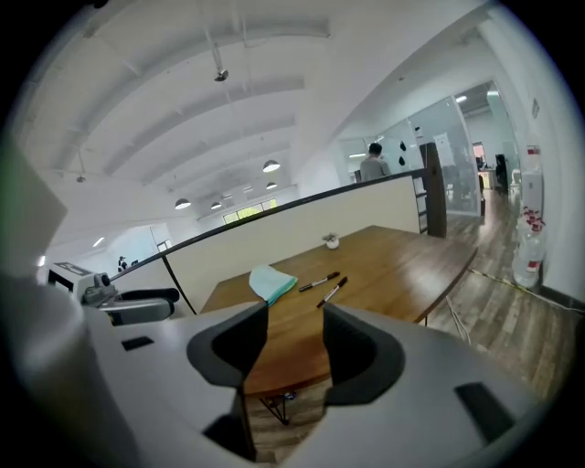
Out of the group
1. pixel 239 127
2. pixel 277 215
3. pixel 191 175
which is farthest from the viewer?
pixel 191 175

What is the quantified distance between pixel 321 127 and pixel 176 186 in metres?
5.075

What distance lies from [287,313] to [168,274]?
0.798 meters

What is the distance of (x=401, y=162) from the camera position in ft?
9.541

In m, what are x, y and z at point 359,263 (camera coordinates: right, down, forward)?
(0.239, 0.108, 0.468)

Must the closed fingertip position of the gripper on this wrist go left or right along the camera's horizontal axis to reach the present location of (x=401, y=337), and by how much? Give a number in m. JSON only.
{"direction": "right", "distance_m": 0.057}

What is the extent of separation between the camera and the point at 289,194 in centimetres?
553.0

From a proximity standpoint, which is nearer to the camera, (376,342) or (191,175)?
(376,342)

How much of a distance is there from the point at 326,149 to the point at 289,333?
12.547ft

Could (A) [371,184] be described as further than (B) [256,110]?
No

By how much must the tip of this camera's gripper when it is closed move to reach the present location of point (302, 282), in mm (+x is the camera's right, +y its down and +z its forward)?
(35, 122, 370)

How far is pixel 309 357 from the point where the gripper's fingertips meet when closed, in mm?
212

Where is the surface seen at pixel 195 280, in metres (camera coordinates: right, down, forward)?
(-0.577, 0.268, 0.680)

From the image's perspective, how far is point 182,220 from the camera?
454.0 cm

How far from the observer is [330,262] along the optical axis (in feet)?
1.811

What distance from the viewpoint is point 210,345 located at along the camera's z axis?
46 millimetres

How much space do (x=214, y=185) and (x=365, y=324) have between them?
589.2 cm

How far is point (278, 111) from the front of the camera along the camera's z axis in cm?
295.0

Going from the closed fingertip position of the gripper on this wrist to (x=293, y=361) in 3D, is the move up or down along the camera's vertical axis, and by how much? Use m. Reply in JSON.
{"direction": "down", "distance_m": 0.191}

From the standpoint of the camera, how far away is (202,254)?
670 mm

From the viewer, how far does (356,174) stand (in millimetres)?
2320

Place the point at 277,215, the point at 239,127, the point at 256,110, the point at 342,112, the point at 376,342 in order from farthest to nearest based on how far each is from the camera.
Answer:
the point at 239,127 > the point at 256,110 > the point at 342,112 > the point at 277,215 > the point at 376,342

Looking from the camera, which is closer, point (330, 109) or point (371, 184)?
point (371, 184)

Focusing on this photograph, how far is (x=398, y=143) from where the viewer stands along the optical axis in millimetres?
2717

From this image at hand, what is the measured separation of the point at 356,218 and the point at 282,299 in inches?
25.27

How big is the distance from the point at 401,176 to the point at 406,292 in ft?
3.116

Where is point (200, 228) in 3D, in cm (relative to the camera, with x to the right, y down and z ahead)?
(-378.6, -21.3, 494.9)
